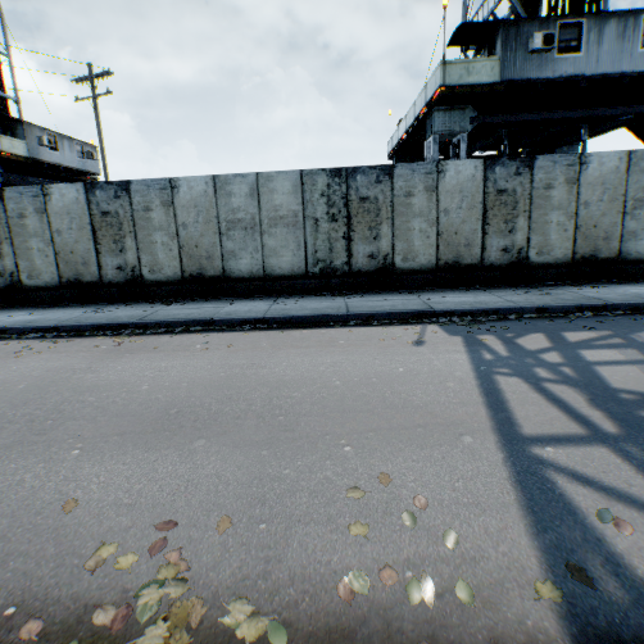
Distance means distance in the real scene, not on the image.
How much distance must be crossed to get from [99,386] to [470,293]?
8815 millimetres

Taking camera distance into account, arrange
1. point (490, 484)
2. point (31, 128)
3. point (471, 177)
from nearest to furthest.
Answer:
point (490, 484) → point (471, 177) → point (31, 128)

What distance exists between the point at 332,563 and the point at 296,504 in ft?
2.04

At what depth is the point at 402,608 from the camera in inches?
87.7

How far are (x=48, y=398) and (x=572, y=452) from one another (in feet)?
20.0

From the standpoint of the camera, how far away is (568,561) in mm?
2504

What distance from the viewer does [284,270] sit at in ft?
38.6

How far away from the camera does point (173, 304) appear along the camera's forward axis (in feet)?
36.7

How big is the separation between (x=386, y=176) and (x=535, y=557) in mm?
10172

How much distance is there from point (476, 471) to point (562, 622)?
1338 millimetres

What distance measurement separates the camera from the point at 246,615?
7.26ft

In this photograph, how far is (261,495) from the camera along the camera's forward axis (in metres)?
3.21

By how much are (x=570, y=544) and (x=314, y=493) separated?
1725mm

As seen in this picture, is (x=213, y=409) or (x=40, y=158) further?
(x=40, y=158)

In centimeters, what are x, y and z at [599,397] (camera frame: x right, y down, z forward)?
(314, 85, 475)

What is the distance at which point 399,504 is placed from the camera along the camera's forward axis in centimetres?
306

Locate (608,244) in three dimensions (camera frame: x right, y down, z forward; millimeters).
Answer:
(7829, -2129, 11449)

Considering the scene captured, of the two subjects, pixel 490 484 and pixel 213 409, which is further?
pixel 213 409

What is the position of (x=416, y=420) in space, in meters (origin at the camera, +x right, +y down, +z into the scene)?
(0.99, 1.04, 4.37)

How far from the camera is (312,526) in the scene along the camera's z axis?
9.39 feet

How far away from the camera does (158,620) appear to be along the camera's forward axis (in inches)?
86.5

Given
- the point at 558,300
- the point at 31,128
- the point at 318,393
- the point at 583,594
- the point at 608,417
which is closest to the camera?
the point at 583,594

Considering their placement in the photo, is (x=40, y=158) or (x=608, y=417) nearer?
(x=608, y=417)
